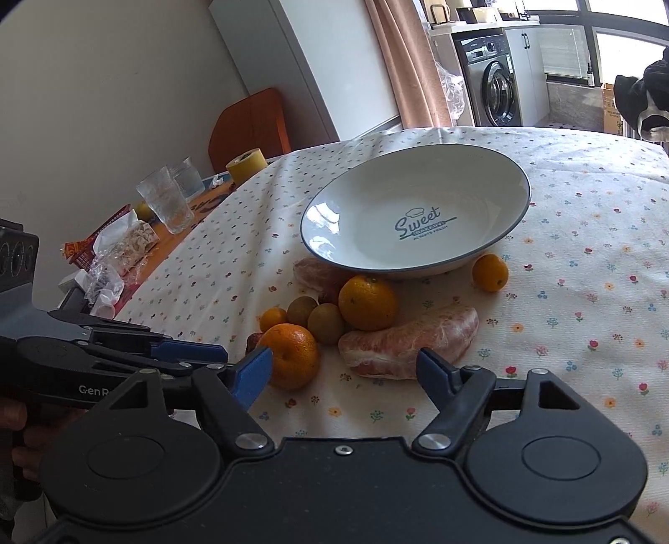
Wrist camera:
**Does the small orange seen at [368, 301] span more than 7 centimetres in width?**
nope

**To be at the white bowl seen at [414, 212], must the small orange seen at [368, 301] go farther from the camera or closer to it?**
farther

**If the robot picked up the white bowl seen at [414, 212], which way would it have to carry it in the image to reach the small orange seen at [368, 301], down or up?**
down

